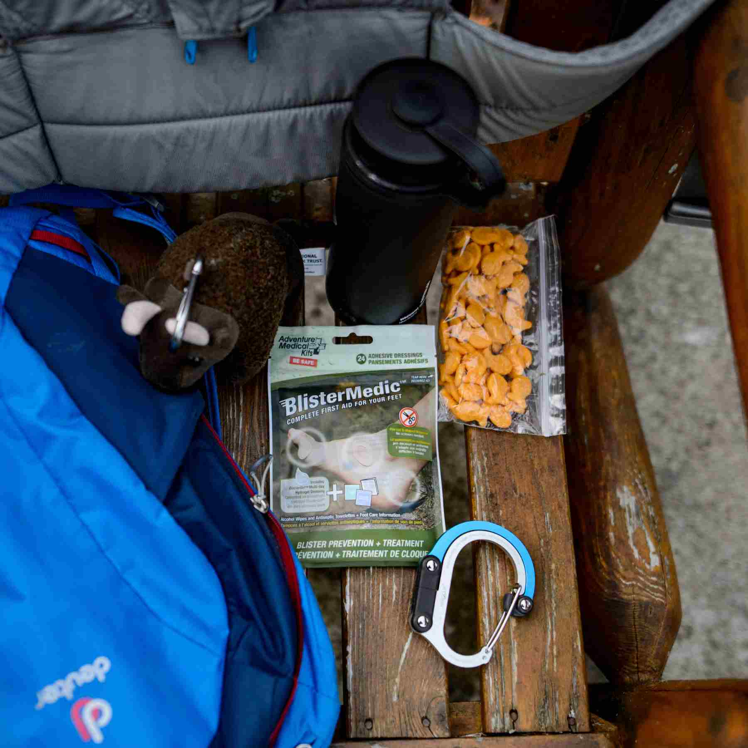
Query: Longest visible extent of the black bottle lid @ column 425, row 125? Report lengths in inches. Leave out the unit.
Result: 3.9
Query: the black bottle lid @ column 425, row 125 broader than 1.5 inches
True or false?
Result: True.
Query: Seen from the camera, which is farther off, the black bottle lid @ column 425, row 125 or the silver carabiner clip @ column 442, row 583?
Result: silver carabiner clip
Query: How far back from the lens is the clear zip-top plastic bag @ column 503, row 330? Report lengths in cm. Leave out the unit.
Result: 71.7
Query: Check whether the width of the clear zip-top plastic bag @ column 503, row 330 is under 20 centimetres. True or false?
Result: True.
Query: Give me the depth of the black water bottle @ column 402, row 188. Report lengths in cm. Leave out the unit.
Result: 56.9
